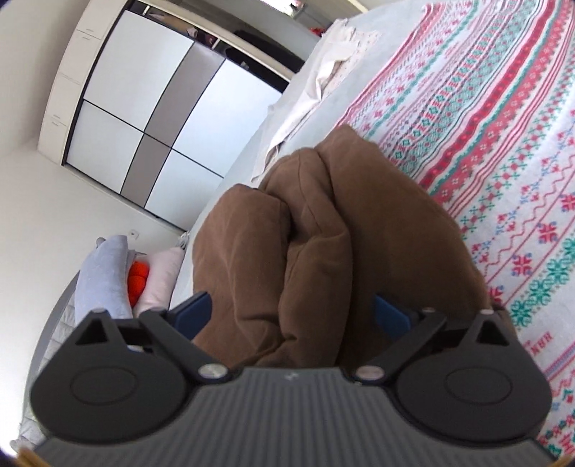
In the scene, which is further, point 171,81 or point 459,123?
point 171,81

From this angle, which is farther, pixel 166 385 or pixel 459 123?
pixel 459 123

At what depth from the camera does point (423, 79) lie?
279 millimetres

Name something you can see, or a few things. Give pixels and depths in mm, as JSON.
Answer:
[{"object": "grey bed", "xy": [323, 97], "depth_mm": 602}, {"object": "patterned blanket", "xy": [503, 151], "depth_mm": 152}, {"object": "white-and-grey wardrobe", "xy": [143, 107], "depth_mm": 1723}, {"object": "pale cloth", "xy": [323, 72], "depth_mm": 591}]

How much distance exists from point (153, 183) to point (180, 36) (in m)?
1.27

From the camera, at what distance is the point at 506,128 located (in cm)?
15.3

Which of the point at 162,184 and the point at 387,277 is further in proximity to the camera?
the point at 162,184

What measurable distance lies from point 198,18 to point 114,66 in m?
0.77

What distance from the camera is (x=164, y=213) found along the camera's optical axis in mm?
2321

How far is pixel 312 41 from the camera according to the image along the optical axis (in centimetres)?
283.9

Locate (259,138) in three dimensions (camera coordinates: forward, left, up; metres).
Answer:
(1.089, 0.136, 0.409)

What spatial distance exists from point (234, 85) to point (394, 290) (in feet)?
6.59

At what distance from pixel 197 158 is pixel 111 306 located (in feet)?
4.76

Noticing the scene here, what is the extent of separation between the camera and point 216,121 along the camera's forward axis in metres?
1.88

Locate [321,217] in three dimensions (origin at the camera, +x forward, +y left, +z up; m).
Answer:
(0.163, -0.018, 0.010)

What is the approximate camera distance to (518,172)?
136mm

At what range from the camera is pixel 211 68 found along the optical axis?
1.62 meters

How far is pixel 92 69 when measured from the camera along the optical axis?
55.82 inches
